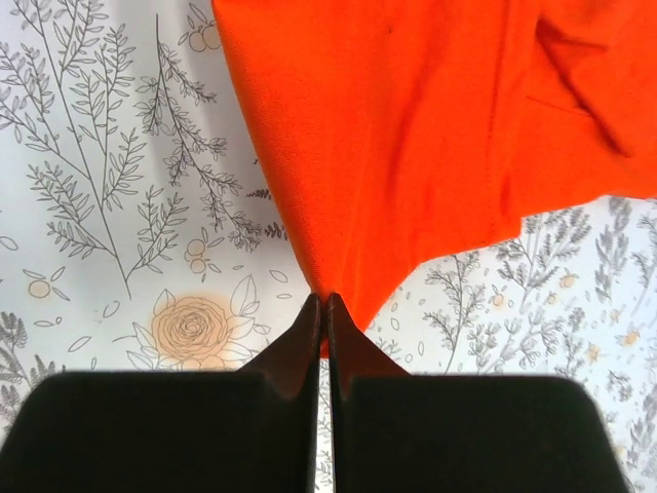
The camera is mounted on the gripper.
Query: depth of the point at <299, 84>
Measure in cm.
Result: 17.6 centimeters
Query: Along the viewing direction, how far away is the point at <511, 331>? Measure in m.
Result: 0.314 meters
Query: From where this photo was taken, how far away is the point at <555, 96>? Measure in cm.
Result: 25.4 centimeters
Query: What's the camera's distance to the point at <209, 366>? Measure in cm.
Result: 24.0 centimeters
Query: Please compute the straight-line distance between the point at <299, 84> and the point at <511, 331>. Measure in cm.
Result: 24.9 centimeters
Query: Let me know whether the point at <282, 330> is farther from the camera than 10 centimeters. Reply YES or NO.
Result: YES
